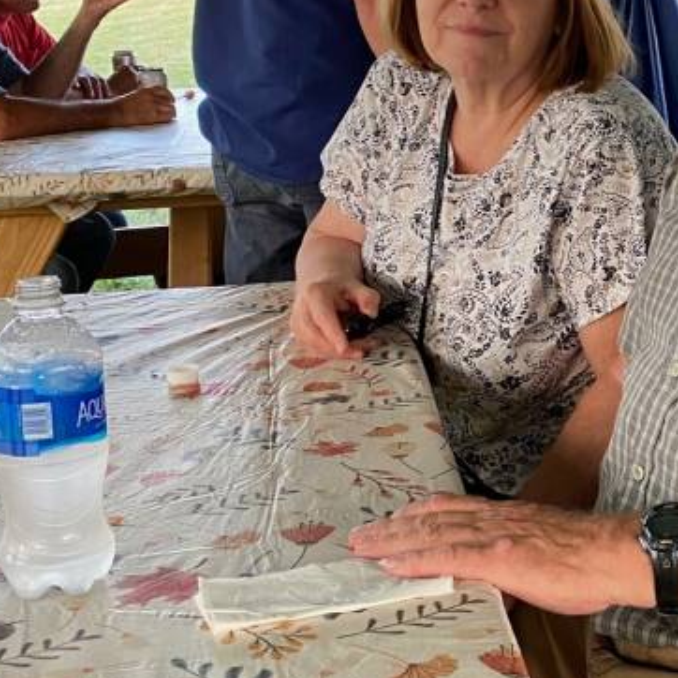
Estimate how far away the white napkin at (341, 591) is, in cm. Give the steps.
Opposite edges: (197, 611), (448, 578)
Physical size ≈ 20.3 cm
Size in pixels = √((448 - 197)² + (611 - 578)²) = 253 px
Focal length ≈ 1260 px
Distance from the camera = focal length × physical size / size in pixels = 1260 × 20.3 / 253 = 101.1 cm
